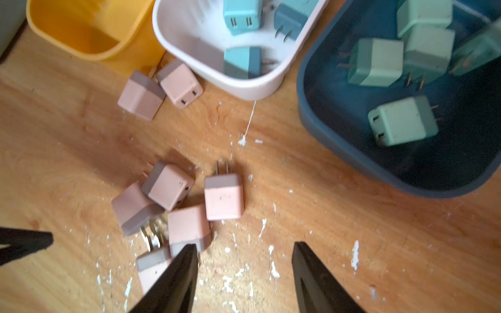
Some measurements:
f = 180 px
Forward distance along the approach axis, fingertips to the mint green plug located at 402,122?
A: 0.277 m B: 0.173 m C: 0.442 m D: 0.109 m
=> D
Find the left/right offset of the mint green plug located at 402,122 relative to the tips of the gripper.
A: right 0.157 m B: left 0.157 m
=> A
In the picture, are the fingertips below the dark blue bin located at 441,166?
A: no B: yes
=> B
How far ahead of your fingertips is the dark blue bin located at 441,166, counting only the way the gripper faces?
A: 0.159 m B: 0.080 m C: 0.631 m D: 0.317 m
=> B
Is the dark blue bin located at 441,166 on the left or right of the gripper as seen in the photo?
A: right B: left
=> A
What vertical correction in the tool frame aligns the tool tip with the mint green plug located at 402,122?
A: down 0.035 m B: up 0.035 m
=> B
